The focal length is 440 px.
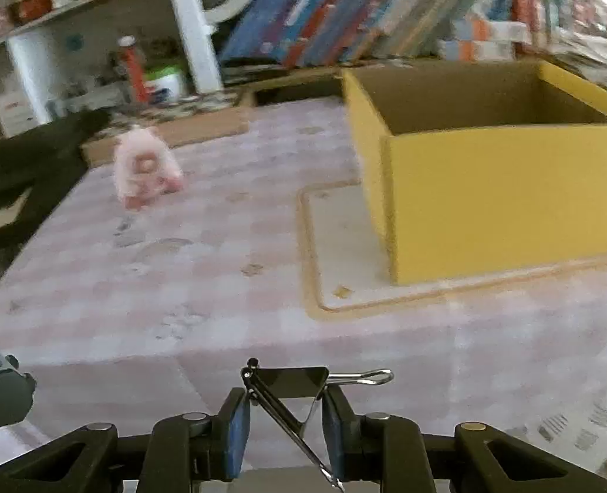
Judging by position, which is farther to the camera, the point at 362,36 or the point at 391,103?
the point at 362,36

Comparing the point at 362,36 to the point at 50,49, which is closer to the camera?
the point at 362,36

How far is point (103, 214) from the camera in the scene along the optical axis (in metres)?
0.521

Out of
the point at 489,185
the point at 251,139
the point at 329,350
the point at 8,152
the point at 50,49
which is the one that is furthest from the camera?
the point at 50,49

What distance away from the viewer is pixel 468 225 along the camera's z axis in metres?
0.290

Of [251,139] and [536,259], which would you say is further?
[251,139]

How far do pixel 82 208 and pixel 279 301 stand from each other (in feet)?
1.247

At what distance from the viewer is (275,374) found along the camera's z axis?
0.124m

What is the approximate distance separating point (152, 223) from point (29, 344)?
0.632 feet

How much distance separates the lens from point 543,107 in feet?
1.439

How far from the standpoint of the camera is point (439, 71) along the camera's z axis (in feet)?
1.399

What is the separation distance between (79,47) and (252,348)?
1040mm

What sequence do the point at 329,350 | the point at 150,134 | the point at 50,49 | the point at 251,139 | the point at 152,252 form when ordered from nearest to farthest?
the point at 329,350
the point at 152,252
the point at 150,134
the point at 251,139
the point at 50,49

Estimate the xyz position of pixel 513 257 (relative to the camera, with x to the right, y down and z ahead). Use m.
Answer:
(0.159, 0.005, 0.307)

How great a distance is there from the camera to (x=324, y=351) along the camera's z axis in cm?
29.7

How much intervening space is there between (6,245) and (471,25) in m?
0.914

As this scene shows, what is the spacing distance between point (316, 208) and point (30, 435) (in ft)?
1.298

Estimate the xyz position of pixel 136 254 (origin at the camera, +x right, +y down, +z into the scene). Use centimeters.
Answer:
(-16.8, 0.6, 42.1)

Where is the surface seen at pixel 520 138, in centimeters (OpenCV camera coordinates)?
(14.0, -7.2, 25.3)

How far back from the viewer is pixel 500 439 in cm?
7.5

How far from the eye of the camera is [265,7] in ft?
2.507

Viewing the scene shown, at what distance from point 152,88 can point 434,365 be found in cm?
77.0

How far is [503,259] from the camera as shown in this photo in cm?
30.8
